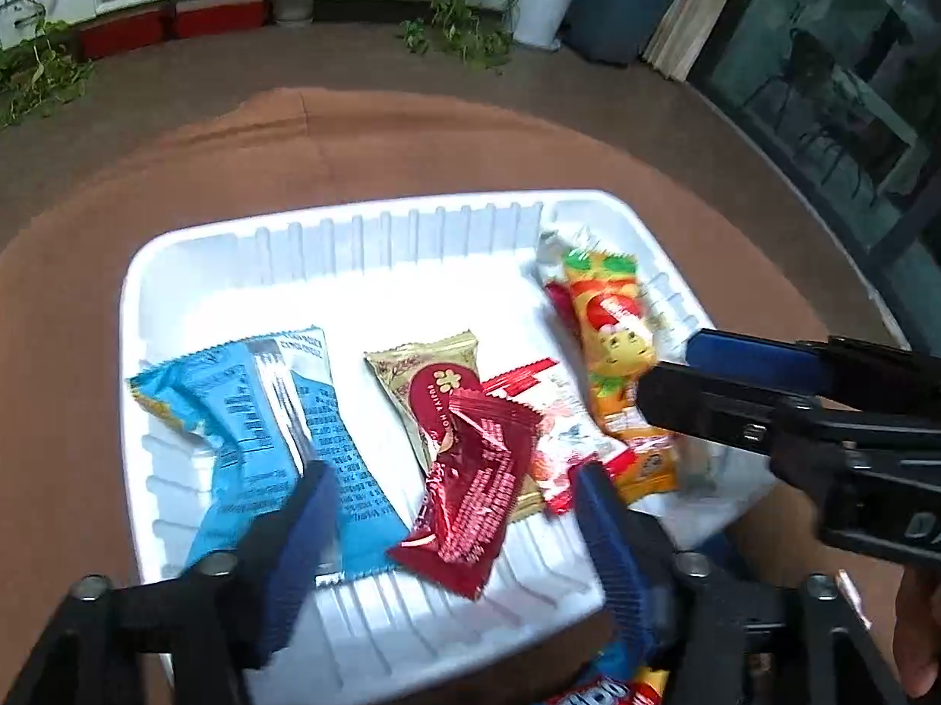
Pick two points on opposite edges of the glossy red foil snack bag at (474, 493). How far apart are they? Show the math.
Physical size ≈ 3.1 cm
Edge pixels: (427, 475), (512, 508)
Size in pixels = sqrt((512 - 427)^2 + (508 - 475)^2) = 91 px
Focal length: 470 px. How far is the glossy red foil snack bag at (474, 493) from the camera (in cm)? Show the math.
Depth = focal length * physical size / size in pixels = 470 * 3.1 / 91 = 16.0 cm
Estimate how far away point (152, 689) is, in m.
0.112
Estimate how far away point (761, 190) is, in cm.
166.4
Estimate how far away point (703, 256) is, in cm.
32.8
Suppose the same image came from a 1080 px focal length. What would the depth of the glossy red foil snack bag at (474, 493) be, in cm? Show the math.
Depth = focal length * physical size / size in pixels = 1080 * 3.1 / 91 = 36.8 cm
